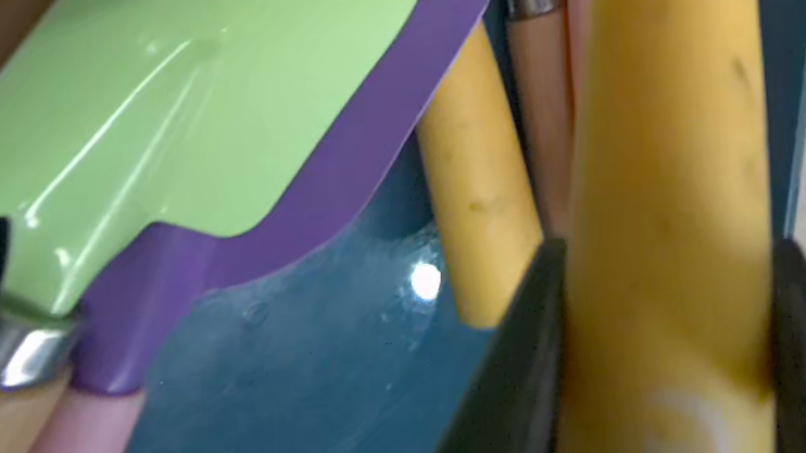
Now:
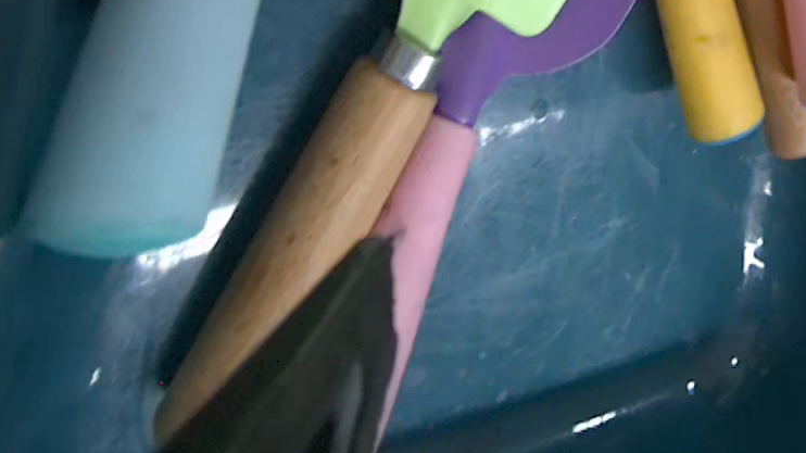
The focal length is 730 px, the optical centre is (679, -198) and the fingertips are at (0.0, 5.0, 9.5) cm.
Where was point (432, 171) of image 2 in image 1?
out of view
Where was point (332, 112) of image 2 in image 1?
out of view
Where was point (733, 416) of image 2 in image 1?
out of view
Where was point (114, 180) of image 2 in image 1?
out of view
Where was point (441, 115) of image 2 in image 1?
[81, 391]
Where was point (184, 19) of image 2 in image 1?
out of view
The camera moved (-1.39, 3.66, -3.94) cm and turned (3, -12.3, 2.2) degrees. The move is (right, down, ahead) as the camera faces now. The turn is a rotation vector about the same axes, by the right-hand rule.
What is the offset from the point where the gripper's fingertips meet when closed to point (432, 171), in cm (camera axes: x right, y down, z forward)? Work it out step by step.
Same point in image 1: out of view, so can't triangulate
Depth by eye ≈ 18.7 cm
Right of the camera ≈ -6.3 cm
Down from the camera ≈ 8.9 cm
Offset = (right, down, depth) - fingertips = (-6.3, 8.9, 18.7) - (0.0, 5.0, 9.5) = (-6.3, 3.9, 9.2) cm
Between the fingers? no
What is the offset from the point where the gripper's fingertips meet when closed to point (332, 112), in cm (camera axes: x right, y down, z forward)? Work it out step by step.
Same point in image 1: out of view, so can't triangulate
Depth by eye ≈ 17.5 cm
Right of the camera ≈ -8.3 cm
Down from the camera ≈ 7.0 cm
Offset = (right, down, depth) - fingertips = (-8.3, 7.0, 17.5) - (0.0, 5.0, 9.5) = (-8.3, 2.0, 8.0) cm
Between the fingers? no
